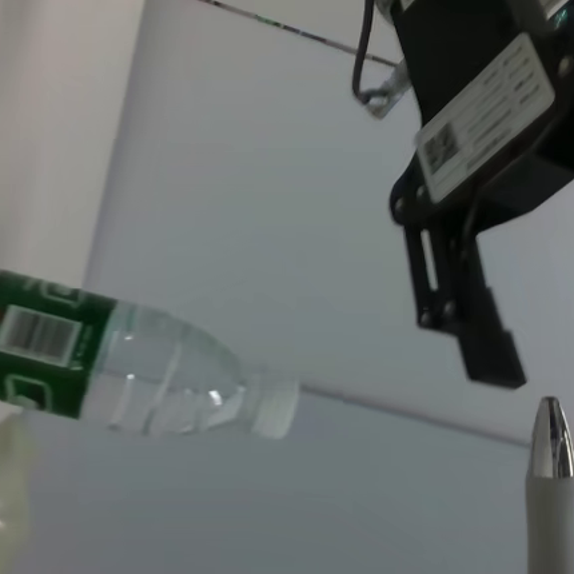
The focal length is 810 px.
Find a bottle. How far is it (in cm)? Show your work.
Position in the image: (30, 342)
Edges: (89, 419), (118, 301)
Size in pixels = √((118 - 89)² + (419 - 301)²) = 122 px
Actual size ≈ 5.6 cm
Distance = focal length × actual size / size in pixels = 810 × 5.6 / 122 = 37.2 cm
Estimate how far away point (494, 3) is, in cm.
27.5
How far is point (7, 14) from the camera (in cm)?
36.7
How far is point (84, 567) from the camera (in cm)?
60.7
